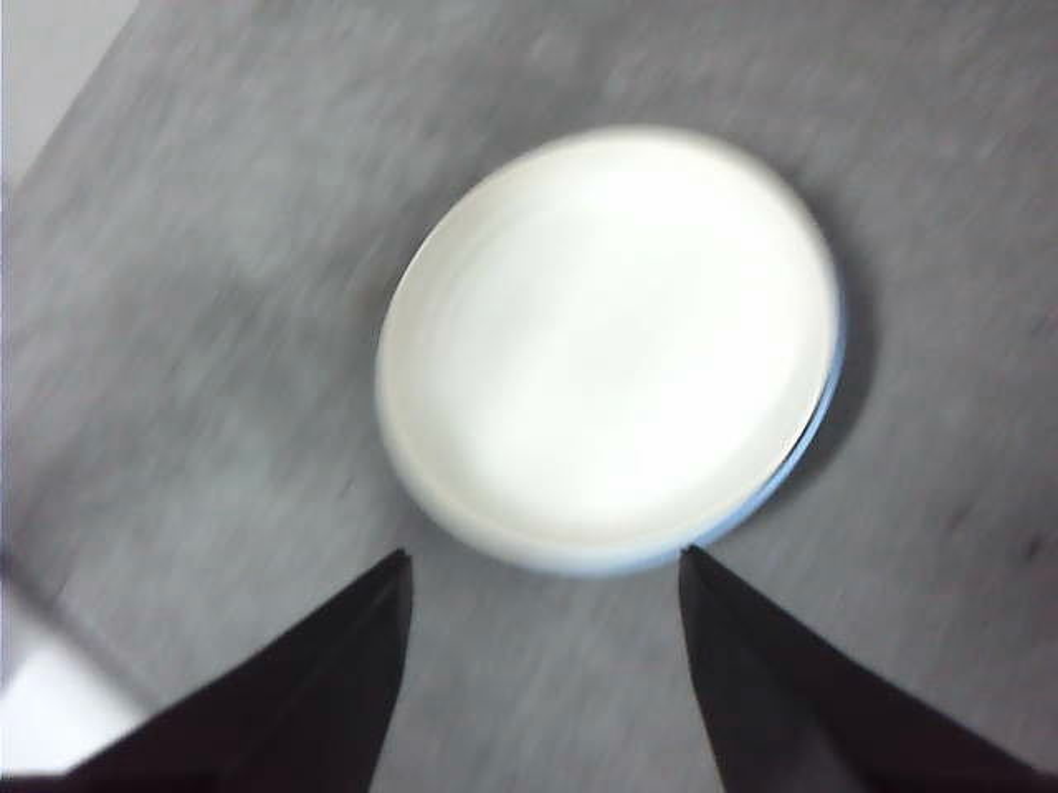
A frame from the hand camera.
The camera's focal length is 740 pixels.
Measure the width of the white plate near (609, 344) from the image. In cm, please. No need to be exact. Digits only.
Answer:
22
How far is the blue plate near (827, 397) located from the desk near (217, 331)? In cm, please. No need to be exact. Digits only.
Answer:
37
